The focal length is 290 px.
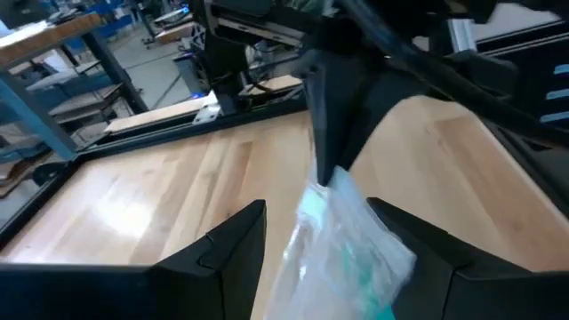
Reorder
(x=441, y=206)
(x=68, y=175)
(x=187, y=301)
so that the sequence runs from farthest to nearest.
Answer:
(x=68, y=175)
(x=441, y=206)
(x=187, y=301)

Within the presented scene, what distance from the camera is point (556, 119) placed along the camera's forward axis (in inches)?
18.80

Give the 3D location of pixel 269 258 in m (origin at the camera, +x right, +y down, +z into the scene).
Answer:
(-0.017, 0.101, 0.302)

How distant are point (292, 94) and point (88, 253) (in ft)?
1.31

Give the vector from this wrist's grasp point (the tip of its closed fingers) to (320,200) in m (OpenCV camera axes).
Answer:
(0.010, 0.003, 0.060)

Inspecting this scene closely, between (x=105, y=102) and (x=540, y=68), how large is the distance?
6.088ft

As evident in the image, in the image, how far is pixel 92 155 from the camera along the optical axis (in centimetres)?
62.7

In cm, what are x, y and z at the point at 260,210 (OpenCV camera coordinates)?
(-0.8, 1.6, 9.4)

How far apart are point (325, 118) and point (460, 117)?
309 mm

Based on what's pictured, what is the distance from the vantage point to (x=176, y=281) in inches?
1.57

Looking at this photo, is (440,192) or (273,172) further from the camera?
(273,172)

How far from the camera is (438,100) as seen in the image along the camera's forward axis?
427 millimetres

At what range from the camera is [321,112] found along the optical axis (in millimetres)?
164

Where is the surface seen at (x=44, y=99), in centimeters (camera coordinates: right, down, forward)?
(-149.0, -38.9, 175.4)

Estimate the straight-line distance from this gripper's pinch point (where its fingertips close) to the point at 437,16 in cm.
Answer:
9.9

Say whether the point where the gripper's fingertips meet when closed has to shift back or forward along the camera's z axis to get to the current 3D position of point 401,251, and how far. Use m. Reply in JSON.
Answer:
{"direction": "back", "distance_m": 0.032}

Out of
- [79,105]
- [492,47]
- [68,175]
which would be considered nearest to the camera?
[492,47]

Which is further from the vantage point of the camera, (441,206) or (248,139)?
(248,139)

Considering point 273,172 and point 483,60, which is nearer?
point 483,60

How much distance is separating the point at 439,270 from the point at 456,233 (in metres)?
0.24

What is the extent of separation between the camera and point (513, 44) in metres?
0.46

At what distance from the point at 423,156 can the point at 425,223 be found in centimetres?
29.9

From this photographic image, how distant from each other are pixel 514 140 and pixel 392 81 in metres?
0.26

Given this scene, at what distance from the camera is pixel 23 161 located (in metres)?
1.83

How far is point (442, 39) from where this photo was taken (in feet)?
1.39

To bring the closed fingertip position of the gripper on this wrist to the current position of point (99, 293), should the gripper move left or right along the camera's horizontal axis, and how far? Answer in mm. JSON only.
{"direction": "left", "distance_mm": 33}

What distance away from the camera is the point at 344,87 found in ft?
0.53
